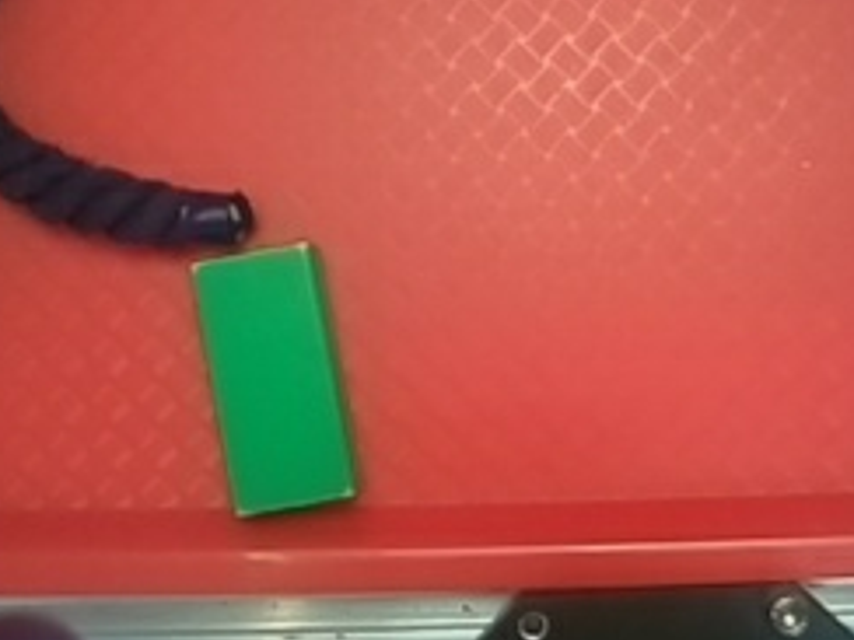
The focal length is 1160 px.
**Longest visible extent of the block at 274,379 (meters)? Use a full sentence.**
In the real world, the longest dimension of the block at 274,379 is about 0.061 meters.

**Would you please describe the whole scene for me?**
A green rectangular block lies on a red surface with a faint crosshatched texture. A dark, twisted, rope-like object with a shiny end reaches in from the left, ending just above the block. Along the bottom, beyond the red edge, there is a strip of silvery metal and a black fitting with round fasteners.

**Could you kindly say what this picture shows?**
It shows a green block on a textured red surface, with the end of a dark, twisted, rope-like object near it.

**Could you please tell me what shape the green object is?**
A rectangular block

